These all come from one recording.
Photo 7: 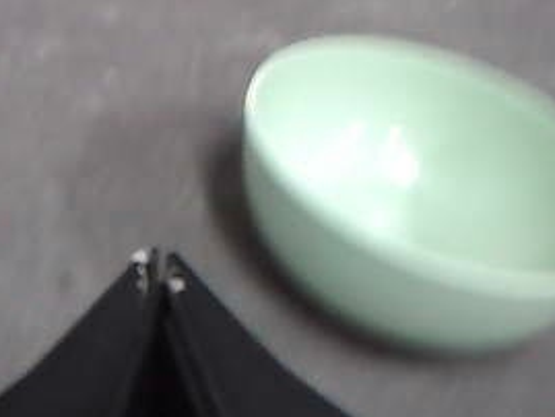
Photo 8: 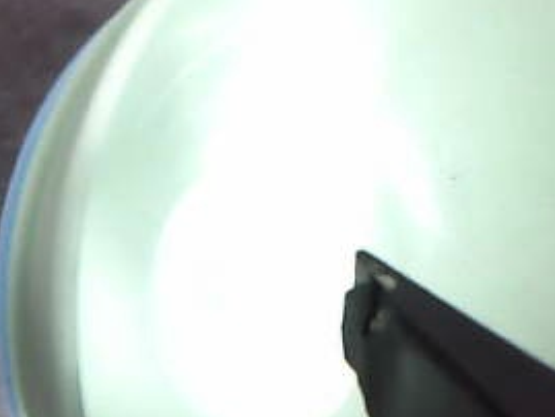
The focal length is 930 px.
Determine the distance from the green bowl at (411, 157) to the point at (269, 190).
3.4cm
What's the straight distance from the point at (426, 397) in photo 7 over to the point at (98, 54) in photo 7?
21.6cm
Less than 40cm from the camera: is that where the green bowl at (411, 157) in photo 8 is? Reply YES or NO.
YES
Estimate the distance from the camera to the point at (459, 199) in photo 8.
22.3cm
